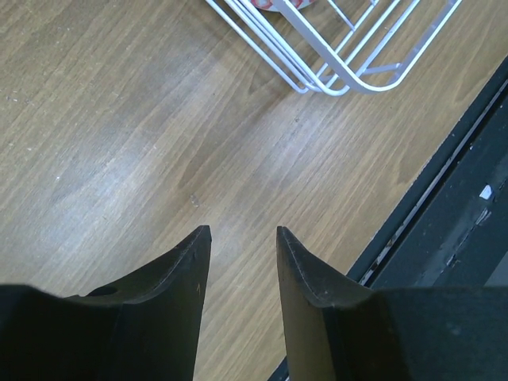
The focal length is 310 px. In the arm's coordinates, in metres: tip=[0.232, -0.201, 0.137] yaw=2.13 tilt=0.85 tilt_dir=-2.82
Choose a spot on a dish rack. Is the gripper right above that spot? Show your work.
Dish rack: at (313, 77)
Spot straight below the gripper: (212, 208)
Gap right in the image: about 0.057 m
Gap up in the image: about 0.091 m
Image right, in the arm's axes = (cos(yaw), sin(yaw)) = (cos(2.13), sin(2.13)) = (-0.531, 0.848)
Image up, in the arm's axes = (-sin(yaw), cos(yaw)) = (-0.848, -0.531)
Move = gap right * image right + gap up * image up = 0.057 * (-0.531, 0.848) + 0.091 * (-0.848, -0.531) = (-0.107, 0.000) m
Goal = tip + move = (0.232, -0.201) + (-0.107, 0.000) = (0.125, -0.201) m
Distance to move = sqrt((-0.107)^2 + 0.000^2) = 0.107 m
Lined up (within 0.02 m)? 0.107 >= 0.02, so no
